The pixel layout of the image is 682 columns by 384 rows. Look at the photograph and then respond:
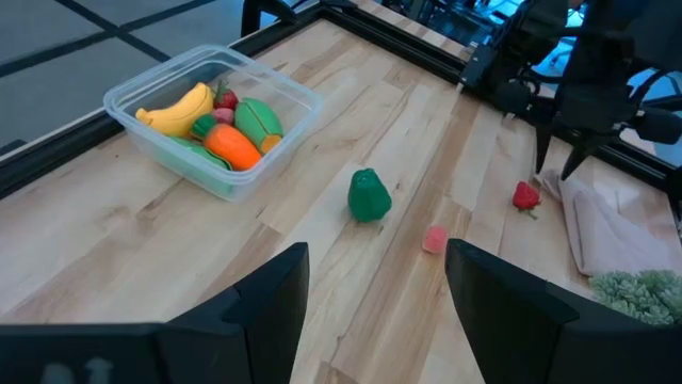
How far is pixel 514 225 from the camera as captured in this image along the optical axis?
18.15 inches

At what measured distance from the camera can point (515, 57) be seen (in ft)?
1.944

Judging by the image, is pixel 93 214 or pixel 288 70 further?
pixel 288 70

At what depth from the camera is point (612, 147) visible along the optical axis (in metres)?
0.646

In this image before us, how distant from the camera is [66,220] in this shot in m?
0.312

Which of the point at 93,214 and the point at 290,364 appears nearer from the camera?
the point at 290,364

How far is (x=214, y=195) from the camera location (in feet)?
1.210

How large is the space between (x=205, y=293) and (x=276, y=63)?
392mm

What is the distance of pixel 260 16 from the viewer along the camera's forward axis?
2.044 feet

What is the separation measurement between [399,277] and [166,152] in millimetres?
262

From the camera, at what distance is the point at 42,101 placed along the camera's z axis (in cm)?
143.9

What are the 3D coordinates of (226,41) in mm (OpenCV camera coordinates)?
(-714, -938, 2082)

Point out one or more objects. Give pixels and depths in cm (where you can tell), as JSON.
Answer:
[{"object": "clear tupperware", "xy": [218, 117]}, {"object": "green pepper", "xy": [369, 196], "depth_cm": 36.8}]

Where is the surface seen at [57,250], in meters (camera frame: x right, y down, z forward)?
(-0.247, 0.047, 0.293)

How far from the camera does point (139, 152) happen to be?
0.379 metres

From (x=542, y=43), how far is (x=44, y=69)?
1.986 meters

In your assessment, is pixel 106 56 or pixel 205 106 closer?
pixel 205 106

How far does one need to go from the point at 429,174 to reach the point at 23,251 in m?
0.441
